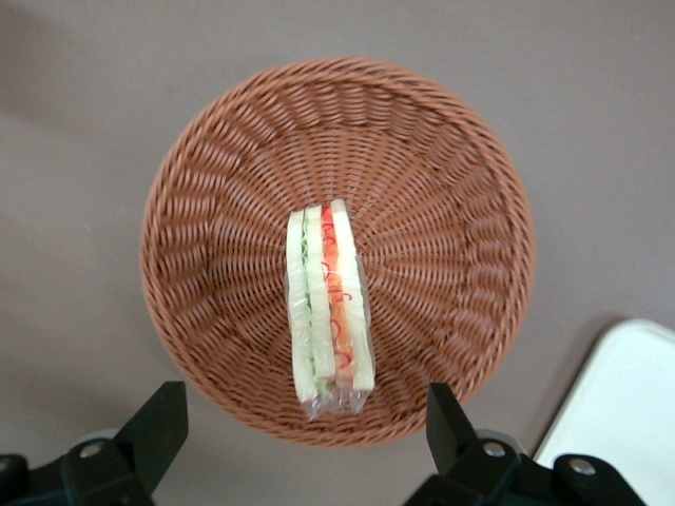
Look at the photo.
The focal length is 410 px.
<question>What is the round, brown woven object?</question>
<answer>It is a wicker basket.</answer>
<question>Need to know how much deeper the basket at (212, 211) is than the sandwich at (329, 306). (Unit: millimetres) Roughly is fine. Use a full sentence.</question>
<answer>Behind the sandwich at (329, 306), at a greater camera distance, sits the basket at (212, 211), by 75 millimetres.</answer>
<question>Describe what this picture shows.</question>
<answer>A wrapped sandwich sits in a round wicker basket on a grey surface, with two black gripper fingers at the bottom and part of a white object at the right.</answer>
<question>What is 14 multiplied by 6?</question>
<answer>14 multiplied by 6 is 84.</answer>
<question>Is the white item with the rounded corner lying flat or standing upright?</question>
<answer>It is lying flat.</answer>
<question>Point (474, 481): less than 210 millimetres from camera?</question>
<answer>yes</answer>
